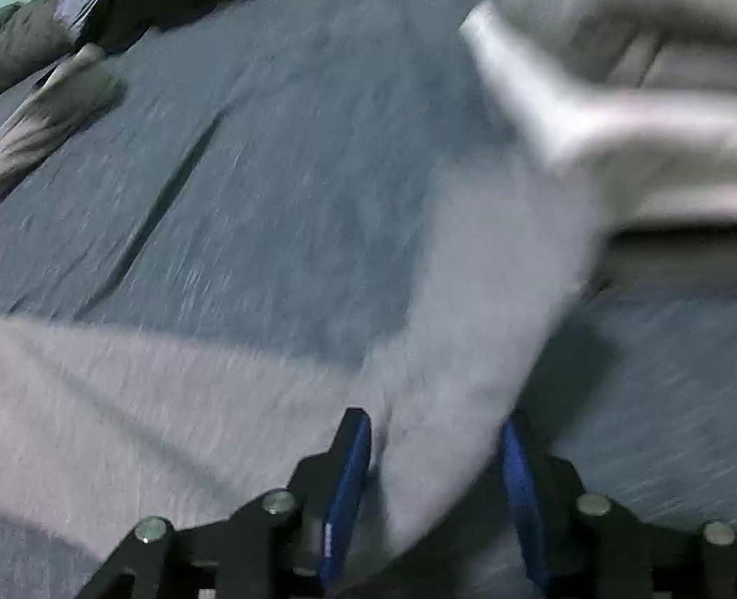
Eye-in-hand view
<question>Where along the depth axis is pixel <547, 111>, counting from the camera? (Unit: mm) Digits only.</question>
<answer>149</answer>
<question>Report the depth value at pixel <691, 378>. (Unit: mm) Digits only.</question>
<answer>158</answer>
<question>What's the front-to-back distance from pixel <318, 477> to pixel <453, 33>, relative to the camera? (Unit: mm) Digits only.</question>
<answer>375</answer>
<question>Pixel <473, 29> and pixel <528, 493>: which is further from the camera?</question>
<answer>pixel <473, 29></answer>
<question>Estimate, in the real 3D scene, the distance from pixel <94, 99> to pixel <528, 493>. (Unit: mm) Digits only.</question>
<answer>648</answer>
